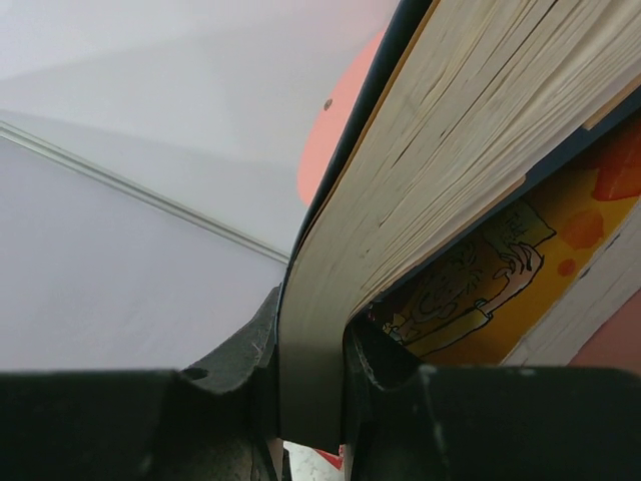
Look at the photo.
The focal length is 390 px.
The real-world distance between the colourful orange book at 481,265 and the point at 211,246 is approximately 1038 mm.
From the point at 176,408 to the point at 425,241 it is 63 mm.
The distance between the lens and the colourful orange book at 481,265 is 113 mm.
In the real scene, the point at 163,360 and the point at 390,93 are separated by 1059 mm, point to point.
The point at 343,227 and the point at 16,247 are 1042 mm apart.
